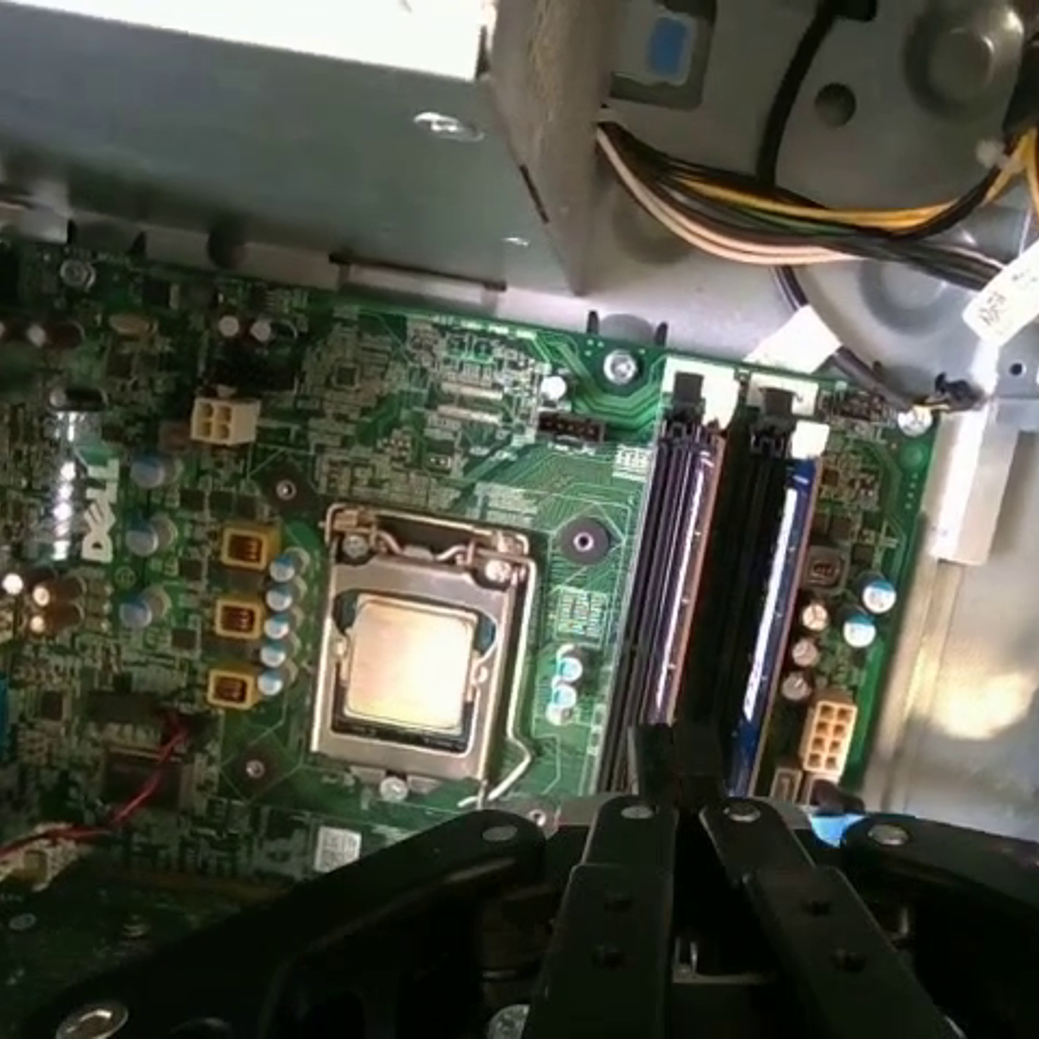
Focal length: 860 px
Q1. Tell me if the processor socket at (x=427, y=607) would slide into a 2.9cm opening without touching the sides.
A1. no

